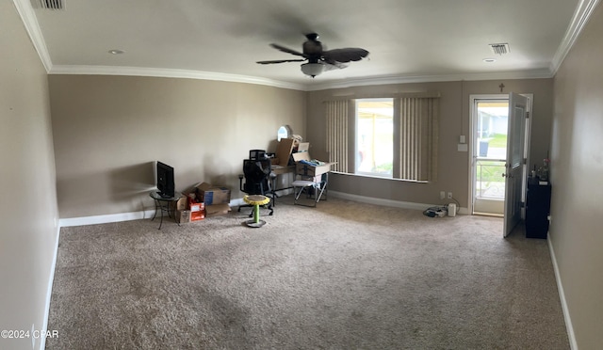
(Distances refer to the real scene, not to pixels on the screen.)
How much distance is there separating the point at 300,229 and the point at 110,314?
2.79m

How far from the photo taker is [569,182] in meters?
3.11

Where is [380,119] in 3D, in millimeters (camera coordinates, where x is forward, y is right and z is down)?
(6824, 1476, -1052)

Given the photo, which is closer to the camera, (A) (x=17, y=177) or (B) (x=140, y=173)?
(A) (x=17, y=177)

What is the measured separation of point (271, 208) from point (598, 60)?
4770 millimetres

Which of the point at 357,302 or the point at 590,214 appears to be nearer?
the point at 590,214

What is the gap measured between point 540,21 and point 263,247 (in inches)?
139

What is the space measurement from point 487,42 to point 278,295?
3.25 meters

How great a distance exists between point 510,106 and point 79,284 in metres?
5.12

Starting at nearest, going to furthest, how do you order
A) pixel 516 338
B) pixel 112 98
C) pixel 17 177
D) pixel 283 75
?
pixel 17 177 → pixel 516 338 → pixel 112 98 → pixel 283 75

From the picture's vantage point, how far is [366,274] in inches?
142

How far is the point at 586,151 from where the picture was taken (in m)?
2.42

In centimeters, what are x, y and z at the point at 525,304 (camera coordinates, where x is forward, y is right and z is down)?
(300, 185, 107)

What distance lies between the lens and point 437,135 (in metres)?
6.08

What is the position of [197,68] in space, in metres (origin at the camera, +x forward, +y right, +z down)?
(5.45, -1.56, -1.60)

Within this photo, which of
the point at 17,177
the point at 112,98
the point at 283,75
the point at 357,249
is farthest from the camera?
the point at 283,75

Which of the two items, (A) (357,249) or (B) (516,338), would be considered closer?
(B) (516,338)

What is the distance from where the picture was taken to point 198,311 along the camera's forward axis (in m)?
2.90

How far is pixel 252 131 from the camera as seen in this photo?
22.3 ft

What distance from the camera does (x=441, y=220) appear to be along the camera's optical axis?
5.65 m

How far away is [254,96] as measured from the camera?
22.2 ft

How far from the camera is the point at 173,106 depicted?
5820mm

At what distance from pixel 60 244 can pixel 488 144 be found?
6386 mm
